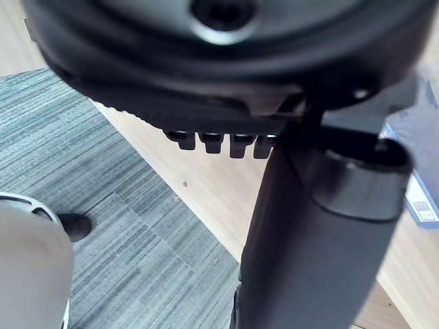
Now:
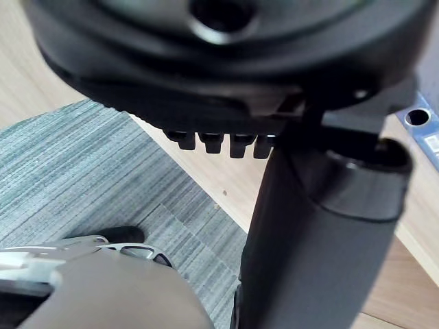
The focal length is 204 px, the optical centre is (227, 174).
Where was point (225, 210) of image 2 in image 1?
[186, 203]
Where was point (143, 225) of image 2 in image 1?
[91, 214]
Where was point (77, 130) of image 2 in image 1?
[21, 104]
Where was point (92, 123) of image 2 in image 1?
[40, 98]
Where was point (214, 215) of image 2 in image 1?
[173, 208]
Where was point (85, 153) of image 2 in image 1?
[28, 130]
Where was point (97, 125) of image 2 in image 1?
[45, 100]
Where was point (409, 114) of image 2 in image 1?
hidden
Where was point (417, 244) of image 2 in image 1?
hidden
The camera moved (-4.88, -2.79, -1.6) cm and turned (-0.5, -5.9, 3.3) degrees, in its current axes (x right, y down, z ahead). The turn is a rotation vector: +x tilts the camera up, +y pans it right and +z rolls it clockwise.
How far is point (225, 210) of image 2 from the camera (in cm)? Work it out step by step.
Match in image 1: (186, 203)
Lens distortion: small
Without the rotation = (186, 203) rotated by (0.5, 5.9, -3.3) degrees = (209, 202)
Shift in x = 209 - 225 = -16 px
Pixels from centre = 209 - 227 = -18 px
Depth = (focal length * move right - pixels from centre * move ahead) / shift = (204 * (-4.88) - (-18) * (-1.6)) / (-16) = (-995.52 - 28.8) / (-16) = -1024.32 / (-16) = 64.0 cm
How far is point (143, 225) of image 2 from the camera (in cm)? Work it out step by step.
Match in image 1: (91, 214)
Lens distortion: small
Without the rotation = (91, 214) rotated by (0.5, 5.9, -3.3) degrees = (122, 217)
Shift in x = 122 - 143 = -21 px
Pixels from centre = 122 - 227 = -105 px
Depth = (focal length * move right - pixels from centre * move ahead) / shift = (204 * (-4.88) - (-105) * (-1.6)) / (-21) = (-995.52 - 168) / (-21) = -1163.52 / (-21) = 55.4 cm
